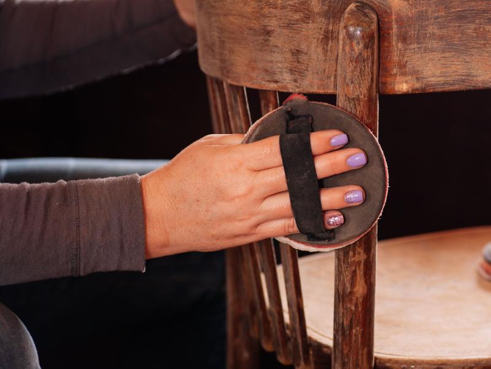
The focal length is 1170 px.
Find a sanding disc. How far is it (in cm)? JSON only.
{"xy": [354, 177], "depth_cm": 94.2}
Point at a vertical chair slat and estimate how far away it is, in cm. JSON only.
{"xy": [271, 265], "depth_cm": 105.7}
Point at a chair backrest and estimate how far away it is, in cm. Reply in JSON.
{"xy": [350, 71], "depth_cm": 90.9}
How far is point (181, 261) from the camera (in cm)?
139.3
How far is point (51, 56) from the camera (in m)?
1.464
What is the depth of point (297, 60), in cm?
92.7
